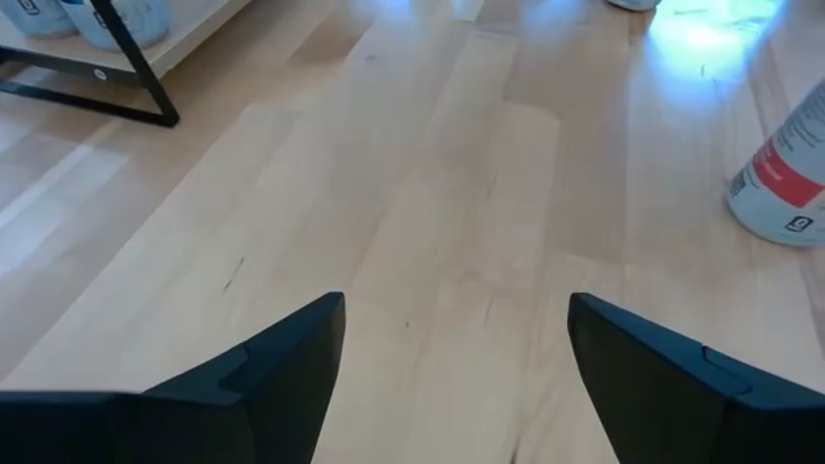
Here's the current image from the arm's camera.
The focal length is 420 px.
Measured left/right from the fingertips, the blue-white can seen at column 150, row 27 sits 7.5 in left.
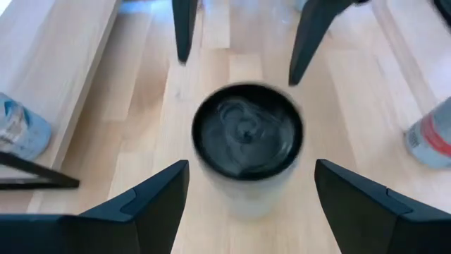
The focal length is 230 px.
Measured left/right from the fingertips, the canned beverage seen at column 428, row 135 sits 7.4 in right.
